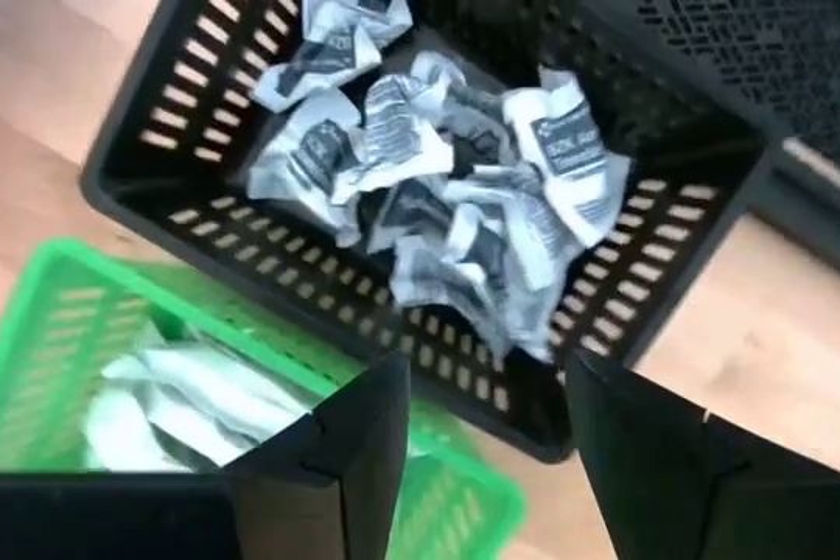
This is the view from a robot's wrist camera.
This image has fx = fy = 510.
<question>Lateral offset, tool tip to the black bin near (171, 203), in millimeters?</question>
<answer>Close to 89 mm to the left.</answer>
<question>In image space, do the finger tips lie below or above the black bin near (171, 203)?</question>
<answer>In the camera image, the finger tips are below the black bin near (171, 203).</answer>
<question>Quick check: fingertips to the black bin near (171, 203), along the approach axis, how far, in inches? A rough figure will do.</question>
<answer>Roughly 2 in ahead of the tips.</answer>
